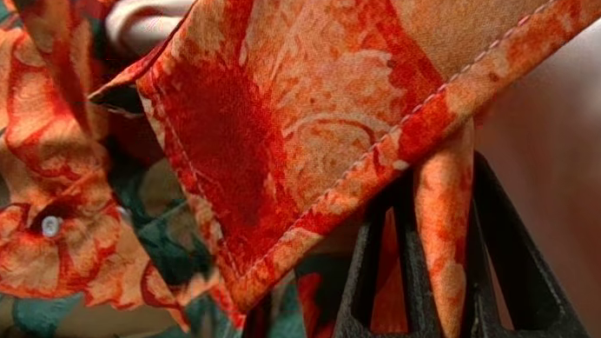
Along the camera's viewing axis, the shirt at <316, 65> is 0.100 m out.
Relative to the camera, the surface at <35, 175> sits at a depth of 0.369 m.
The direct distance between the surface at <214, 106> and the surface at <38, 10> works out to 0.223 m.
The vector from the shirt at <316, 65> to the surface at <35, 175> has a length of 0.314 m.
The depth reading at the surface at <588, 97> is 0.215 m.
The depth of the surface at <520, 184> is 0.225 m.
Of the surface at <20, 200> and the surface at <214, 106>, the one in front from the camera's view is the surface at <214, 106>.
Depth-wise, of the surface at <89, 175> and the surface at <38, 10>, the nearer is the surface at <38, 10>.
